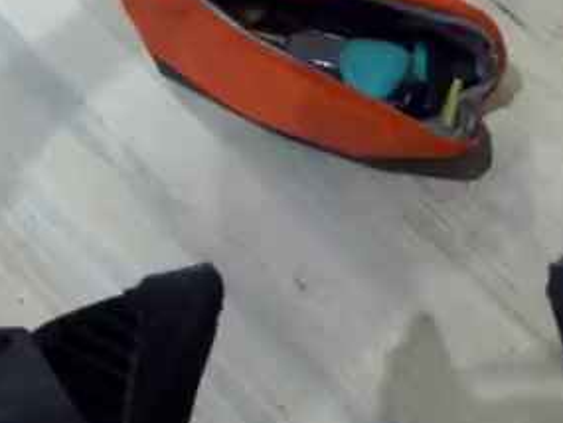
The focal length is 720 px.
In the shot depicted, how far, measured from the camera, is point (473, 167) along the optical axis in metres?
0.426

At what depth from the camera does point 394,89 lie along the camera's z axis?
0.424m

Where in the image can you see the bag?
[313, 52]

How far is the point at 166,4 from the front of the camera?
0.421 metres

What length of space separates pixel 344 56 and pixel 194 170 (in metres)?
0.127

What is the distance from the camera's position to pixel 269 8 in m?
0.441

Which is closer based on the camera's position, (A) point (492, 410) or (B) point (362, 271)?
(A) point (492, 410)

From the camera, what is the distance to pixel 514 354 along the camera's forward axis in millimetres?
405

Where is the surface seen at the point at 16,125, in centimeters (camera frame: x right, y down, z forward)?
(-18.1, -6.0, 53.4)

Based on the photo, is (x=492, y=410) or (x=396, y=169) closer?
(x=492, y=410)

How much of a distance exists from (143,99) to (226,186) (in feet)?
0.282

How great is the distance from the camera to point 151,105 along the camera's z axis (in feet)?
1.647

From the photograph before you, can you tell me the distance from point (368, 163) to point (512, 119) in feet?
0.301

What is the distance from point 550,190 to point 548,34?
95 mm

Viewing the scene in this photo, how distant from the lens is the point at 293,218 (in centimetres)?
46.0

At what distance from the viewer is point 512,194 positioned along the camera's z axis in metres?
0.417

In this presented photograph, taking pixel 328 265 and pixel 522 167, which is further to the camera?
pixel 328 265

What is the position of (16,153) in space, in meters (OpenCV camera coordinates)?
(-0.181, -0.040, 0.531)
